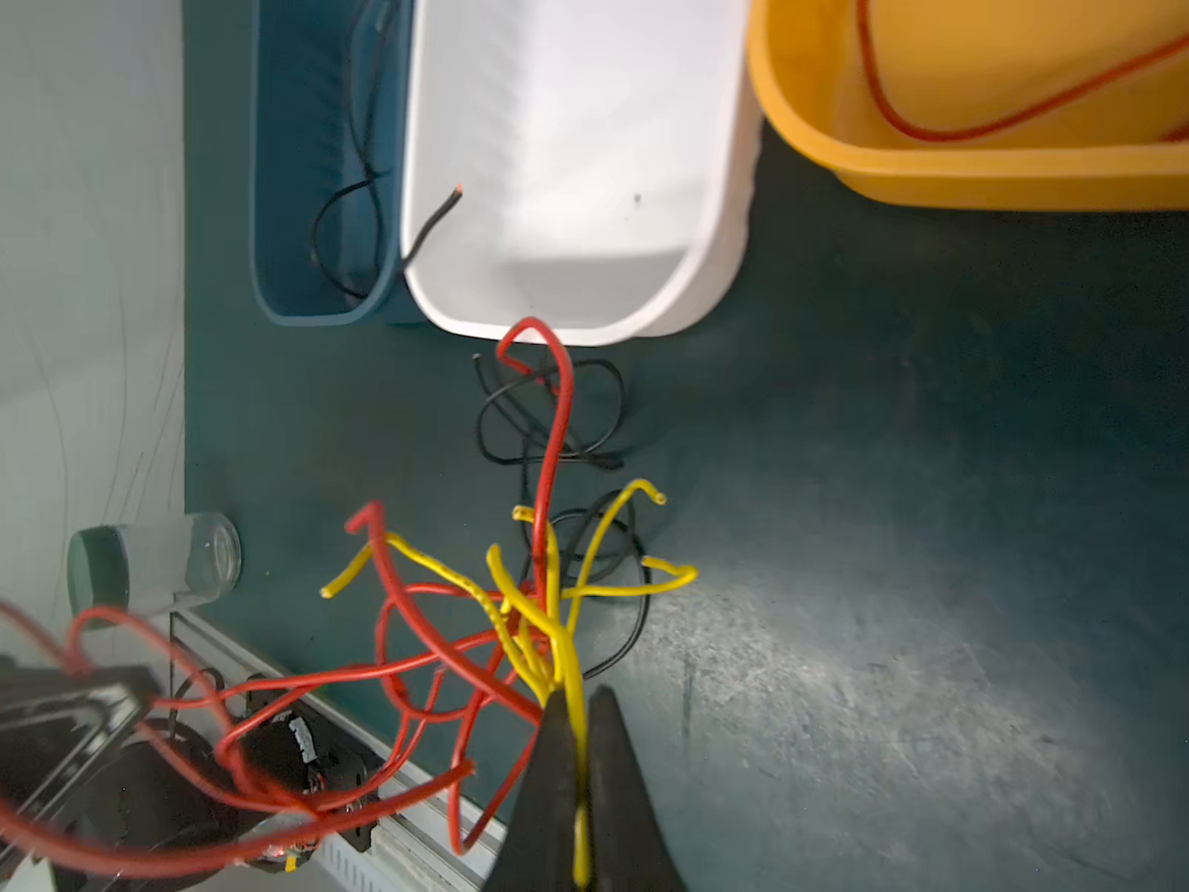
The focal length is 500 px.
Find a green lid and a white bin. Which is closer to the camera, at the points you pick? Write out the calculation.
Green lid: pixel (94, 549), depth ≈ 42.0 cm
White bin: pixel (585, 109), depth ≈ 26.5 cm
Depths: 26.5 < 42.0
Closer to the camera: white bin
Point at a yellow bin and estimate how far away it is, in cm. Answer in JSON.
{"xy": [971, 60], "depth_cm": 17.4}
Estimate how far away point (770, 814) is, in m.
0.219
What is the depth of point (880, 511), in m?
0.195
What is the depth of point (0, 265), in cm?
48.7
